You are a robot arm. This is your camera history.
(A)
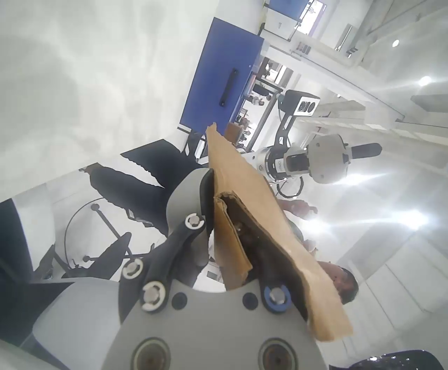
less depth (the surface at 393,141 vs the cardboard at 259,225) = the cardboard at 259,225
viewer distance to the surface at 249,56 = 0.60 metres
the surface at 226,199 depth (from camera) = 0.10 metres
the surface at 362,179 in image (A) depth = 4.98 metres
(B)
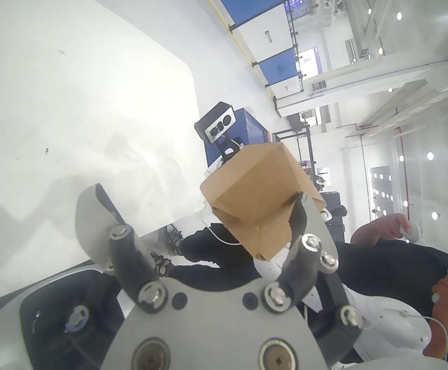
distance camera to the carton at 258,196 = 0.13 metres
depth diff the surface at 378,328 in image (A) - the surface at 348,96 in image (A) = -1.74 metres
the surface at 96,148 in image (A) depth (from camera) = 0.27 metres
